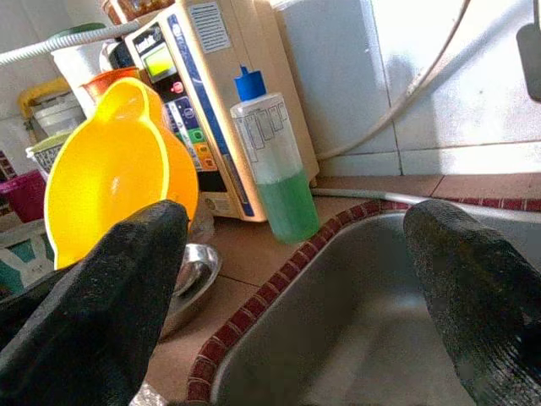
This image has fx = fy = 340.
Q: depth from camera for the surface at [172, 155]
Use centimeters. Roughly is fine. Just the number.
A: 20
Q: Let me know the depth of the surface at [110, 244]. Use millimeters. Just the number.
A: 70
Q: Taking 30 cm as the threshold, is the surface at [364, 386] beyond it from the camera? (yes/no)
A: yes
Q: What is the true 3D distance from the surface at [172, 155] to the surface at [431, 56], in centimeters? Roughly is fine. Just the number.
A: 34
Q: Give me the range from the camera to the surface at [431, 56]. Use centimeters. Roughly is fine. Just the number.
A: 39
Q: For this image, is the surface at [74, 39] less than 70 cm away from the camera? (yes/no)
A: yes
